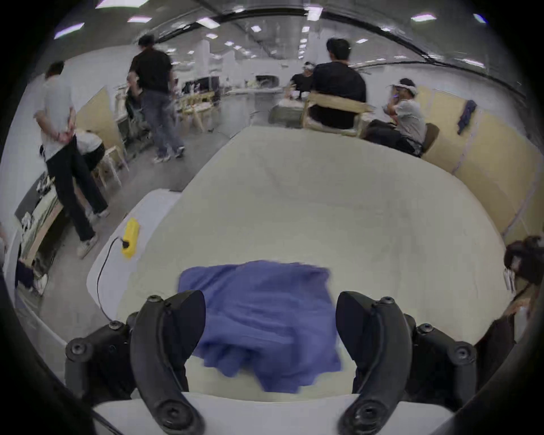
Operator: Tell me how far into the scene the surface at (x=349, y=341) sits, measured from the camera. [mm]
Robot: about 67 millimeters
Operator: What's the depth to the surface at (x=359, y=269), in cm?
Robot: about 29.7 centimeters
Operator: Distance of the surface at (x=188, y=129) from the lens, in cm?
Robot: about 253.4 centimeters
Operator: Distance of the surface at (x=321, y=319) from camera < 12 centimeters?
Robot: no
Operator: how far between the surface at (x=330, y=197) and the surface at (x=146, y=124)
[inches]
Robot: about 120.1 inches
